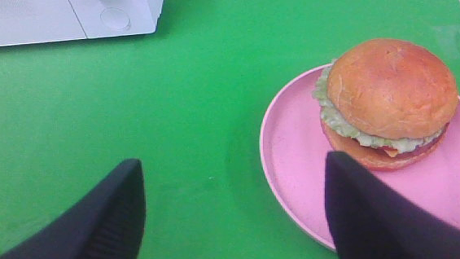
### what's the side-to-side gap from the fingers to the burger
Answer in cm.
13.3 to the right

### Is the pink plate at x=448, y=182 at a distance of less than 20 cm from the tips of the gripper fingers?
nope

